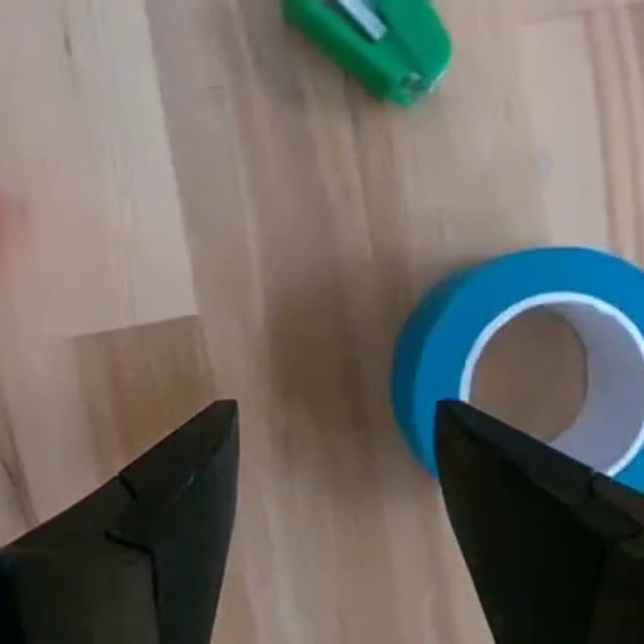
The distance from the fingertips to the big blue tape roll is 65 millimetres.
